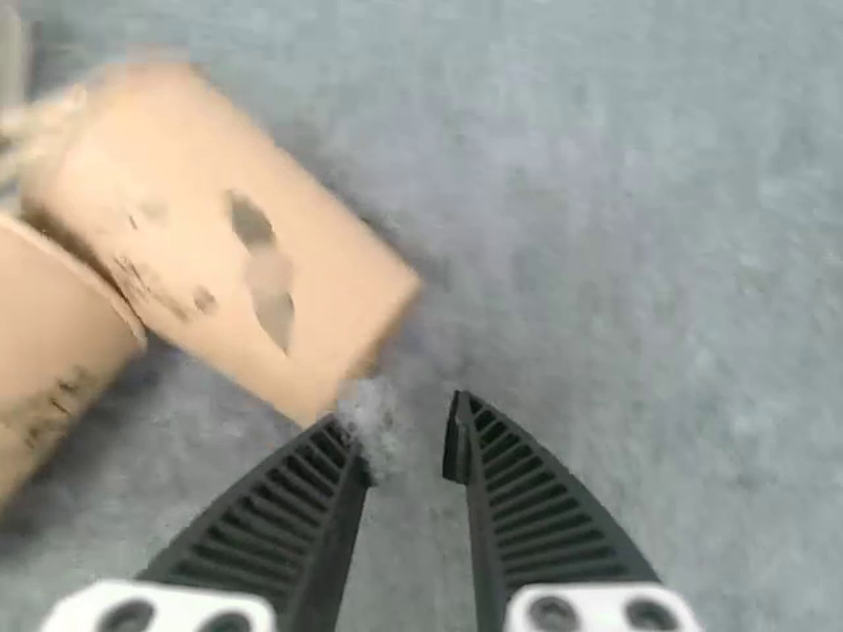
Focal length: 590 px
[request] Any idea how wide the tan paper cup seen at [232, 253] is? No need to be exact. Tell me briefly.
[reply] About 57mm.
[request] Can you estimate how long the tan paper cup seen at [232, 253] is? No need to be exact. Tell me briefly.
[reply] Approximately 87mm.
